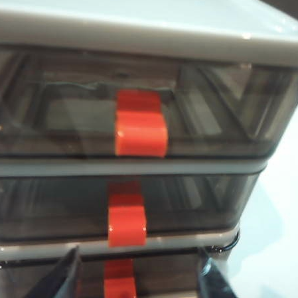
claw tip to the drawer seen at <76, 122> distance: 5.1 cm
